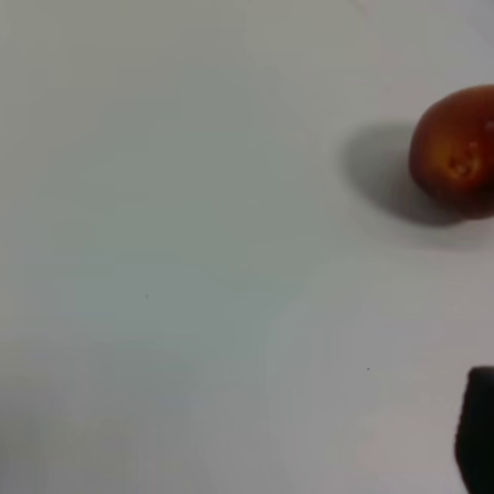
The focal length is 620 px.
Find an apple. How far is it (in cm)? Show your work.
Position in the image: (462, 152)
Edges: (459, 91), (459, 215)
Size in the image = 215 − 91 = 124 px
True size ≈ 7.2 cm
Distance = focal length × true size / size in the image = 620 × 7.2 / 124 = 36.0 cm
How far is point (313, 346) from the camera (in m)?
0.352
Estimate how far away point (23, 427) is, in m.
0.325
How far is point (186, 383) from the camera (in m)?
0.339
